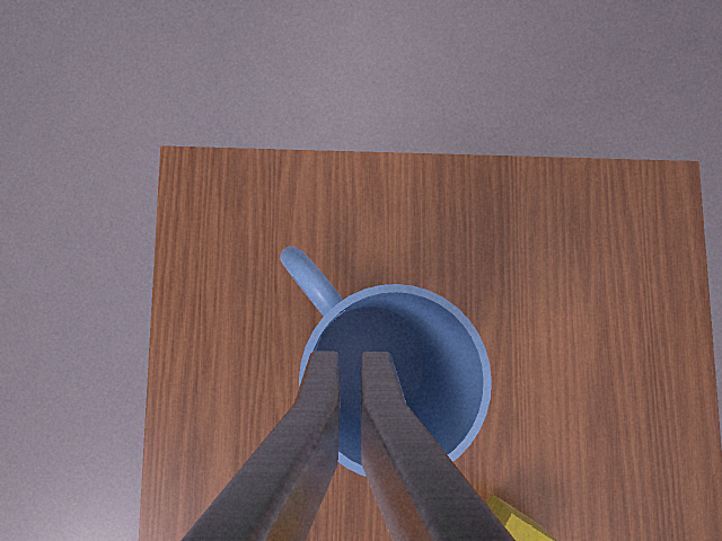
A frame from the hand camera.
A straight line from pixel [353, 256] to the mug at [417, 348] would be 6.7 centimeters long.
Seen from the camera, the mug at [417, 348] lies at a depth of 29.3 centimeters.
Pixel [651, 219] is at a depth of 31.7 centimeters.
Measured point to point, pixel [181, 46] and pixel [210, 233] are 12.0 centimeters apart.
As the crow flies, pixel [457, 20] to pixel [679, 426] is 28.8 centimeters.
